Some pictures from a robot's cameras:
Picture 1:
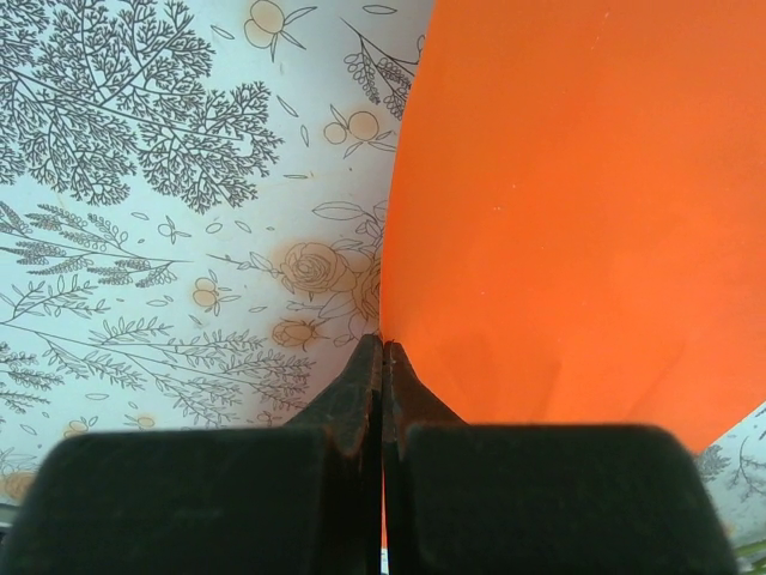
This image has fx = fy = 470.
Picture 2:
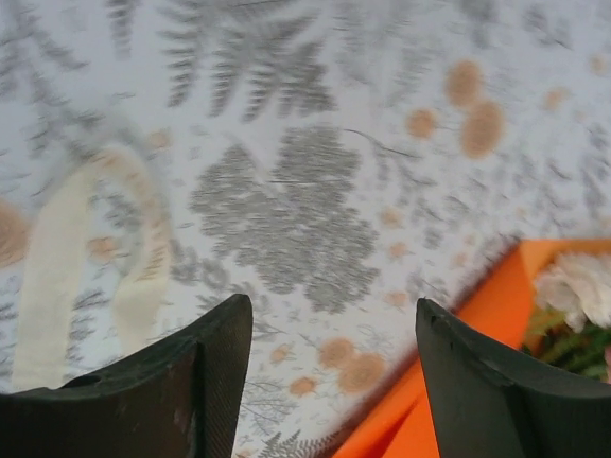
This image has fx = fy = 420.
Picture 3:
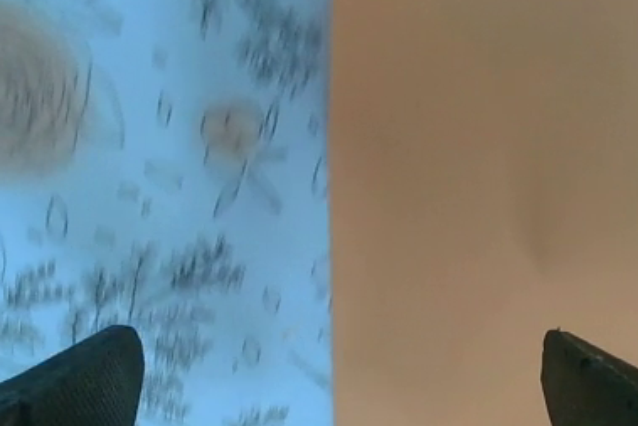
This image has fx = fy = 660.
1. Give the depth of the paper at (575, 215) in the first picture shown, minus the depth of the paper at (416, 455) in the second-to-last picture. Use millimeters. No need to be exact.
-225 millimetres.
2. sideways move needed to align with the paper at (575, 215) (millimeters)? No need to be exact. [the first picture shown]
Right by 64 millimetres.
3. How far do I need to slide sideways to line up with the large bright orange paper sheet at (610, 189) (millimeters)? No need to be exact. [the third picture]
Right by 67 millimetres.
